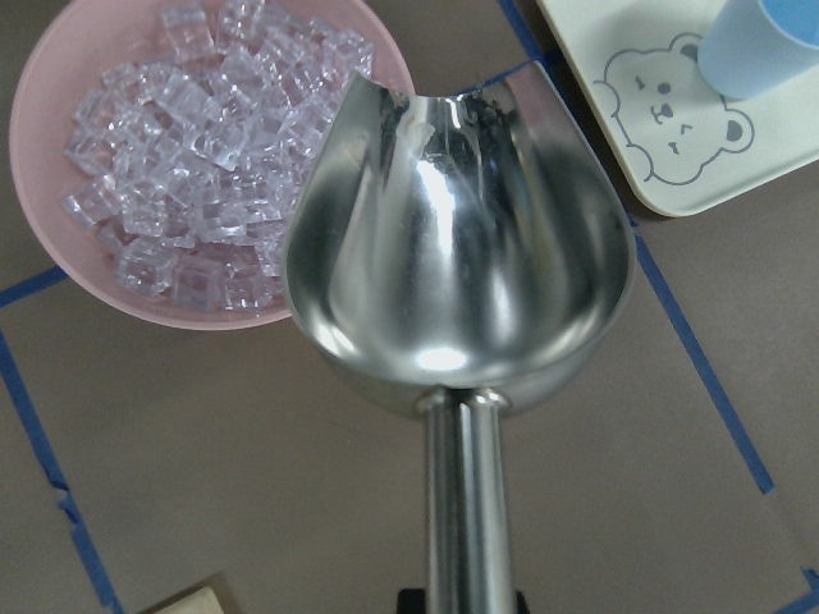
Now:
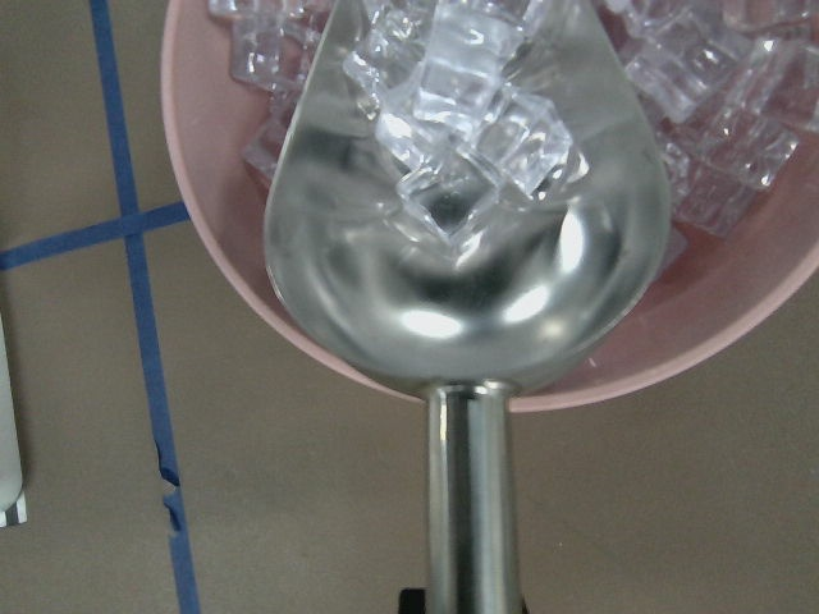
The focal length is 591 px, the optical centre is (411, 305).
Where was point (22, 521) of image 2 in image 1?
out of view
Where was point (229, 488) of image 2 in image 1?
[110, 478]
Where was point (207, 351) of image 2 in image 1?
[70, 385]
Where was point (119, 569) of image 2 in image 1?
[32, 570]
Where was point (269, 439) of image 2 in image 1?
[134, 434]
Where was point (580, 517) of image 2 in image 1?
[357, 419]
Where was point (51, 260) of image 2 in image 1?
out of view
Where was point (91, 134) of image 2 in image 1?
out of view
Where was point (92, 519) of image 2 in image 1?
out of view
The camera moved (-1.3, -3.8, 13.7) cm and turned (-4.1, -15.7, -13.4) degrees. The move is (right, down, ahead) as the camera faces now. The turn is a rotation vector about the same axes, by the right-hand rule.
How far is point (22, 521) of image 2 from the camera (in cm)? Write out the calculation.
In image 1: out of view, so can't triangulate
Estimated depth: about 29.2 cm
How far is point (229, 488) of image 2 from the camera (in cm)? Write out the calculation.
In image 1: (110, 478)
Lens distortion: small
Without the rotation = (110, 478) rotated by (4.1, 15.7, 13.4) degrees = (272, 371)
Shift in y = 371 - 488 = -117 px
Pixels from centre = 371 - 305 = 66 px
Depth = (focal length * move down - pixels from centre * move ahead) / shift = (591 * (-3.8) - 66 * 13.7) / (-117) = (-2245.8 - 904.2) / (-117) = -3150 / (-117) = 26.9 cm
